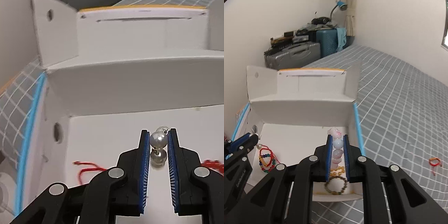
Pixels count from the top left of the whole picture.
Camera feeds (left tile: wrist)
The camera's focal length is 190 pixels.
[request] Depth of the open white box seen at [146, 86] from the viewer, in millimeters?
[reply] ~286 mm.
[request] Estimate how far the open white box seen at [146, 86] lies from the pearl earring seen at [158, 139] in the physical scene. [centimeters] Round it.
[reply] ~18 cm.
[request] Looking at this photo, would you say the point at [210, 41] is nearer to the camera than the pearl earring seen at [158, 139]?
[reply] No.
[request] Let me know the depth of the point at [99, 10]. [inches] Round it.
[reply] ~17 in.
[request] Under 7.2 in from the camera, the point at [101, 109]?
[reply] No.
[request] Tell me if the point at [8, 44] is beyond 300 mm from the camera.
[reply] Yes.
